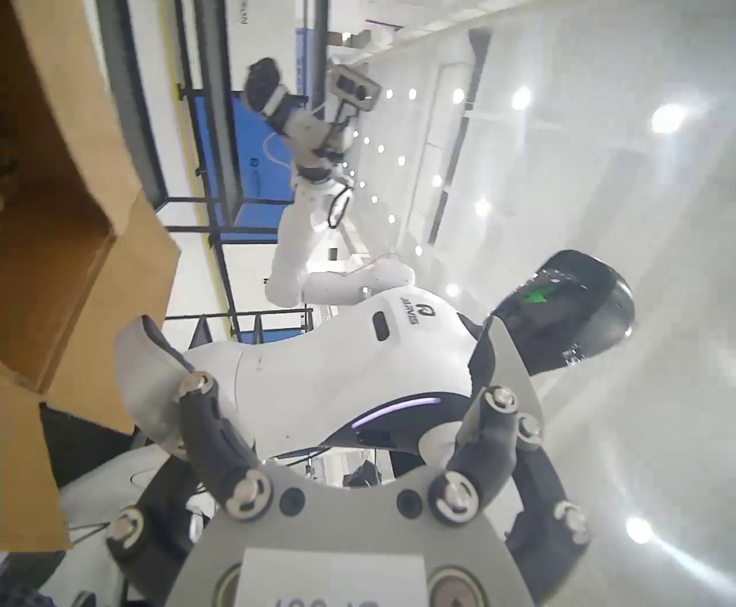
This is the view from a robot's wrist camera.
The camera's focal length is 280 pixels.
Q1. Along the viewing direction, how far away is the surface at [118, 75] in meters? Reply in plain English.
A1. 0.86 meters.

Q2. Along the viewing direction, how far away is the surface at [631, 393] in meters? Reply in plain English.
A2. 3.20 meters.

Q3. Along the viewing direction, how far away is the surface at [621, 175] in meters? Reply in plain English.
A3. 3.17 meters.

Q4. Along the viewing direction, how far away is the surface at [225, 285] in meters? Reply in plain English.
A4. 3.44 meters.

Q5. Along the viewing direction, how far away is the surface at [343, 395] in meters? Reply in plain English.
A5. 0.43 meters.

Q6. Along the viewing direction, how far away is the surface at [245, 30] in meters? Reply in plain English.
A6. 2.08 meters.

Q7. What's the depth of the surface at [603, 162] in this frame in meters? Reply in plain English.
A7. Roughly 3.20 meters from the viewpoint.

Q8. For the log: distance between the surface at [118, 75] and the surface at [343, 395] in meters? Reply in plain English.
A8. roughly 1.31 meters

